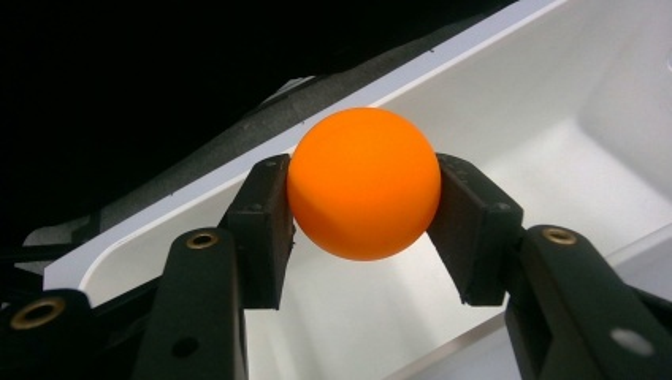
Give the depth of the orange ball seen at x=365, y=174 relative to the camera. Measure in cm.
8.6 centimeters

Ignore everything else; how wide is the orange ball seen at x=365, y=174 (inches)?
1.6 inches

